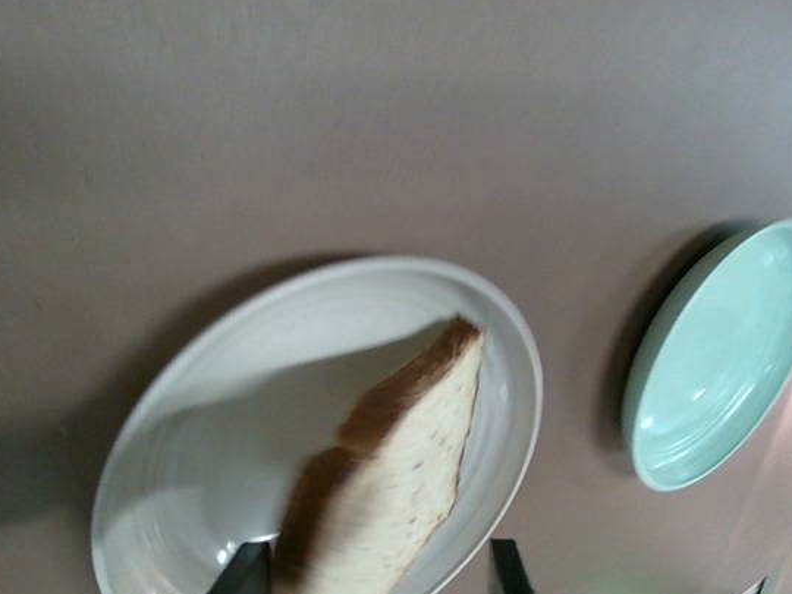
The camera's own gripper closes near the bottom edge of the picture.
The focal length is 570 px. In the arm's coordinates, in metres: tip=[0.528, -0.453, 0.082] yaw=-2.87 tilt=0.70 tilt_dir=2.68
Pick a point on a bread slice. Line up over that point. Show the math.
Bread slice: at (390, 495)
Where the gripper would land: (369, 551)
Gap right in the picture ≈ 0.010 m
Gap up in the picture ≈ 0.014 m
Picture right, in the arm's axes = (cos(yaw), sin(yaw)) = (cos(-2.87), sin(-2.87)) = (-0.963, -0.268)
Picture up, in the arm's axes = (-sin(yaw), cos(yaw)) = (0.268, -0.963)
Move = gap right * picture right + gap up * picture up = 0.010 * (-0.963, -0.268) + 0.014 * (0.268, -0.963) = (-0.006, -0.016) m
New position = tip + move = (0.528, -0.453) + (-0.006, -0.016) = (0.522, -0.469) m
Length of the move = sqrt((-0.006)^2 + (-0.016)^2) = 0.017 m
Lined up already (within 0.02 m)? 0.017 < 0.02, so yes
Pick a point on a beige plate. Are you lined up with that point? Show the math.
Beige plate: at (223, 434)
Where the gripper would land: (369, 551)
Gap right in the picture ≈ -0.022 m
Gap up in the picture ≈ 0.004 m
Picture right, in the arm's axes = (cos(yaw), sin(yaw)) = (cos(-2.87), sin(-2.87)) = (-0.963, -0.268)
Picture up, in the arm's axes = (-sin(yaw), cos(yaw)) = (0.268, -0.963)
Move = gap right * picture right + gap up * picture up = -0.022 * (-0.963, -0.268) + 0.004 * (0.268, -0.963) = (0.022, 0.002) m
New position = tip + move = (0.528, -0.453) + (0.022, 0.002) = (0.550, -0.451) m
Length of the move = sqrt(0.022^2 + 0.002^2) = 0.022 m
Lined up (within 0.02 m)? 0.022 >= 0.02, so no
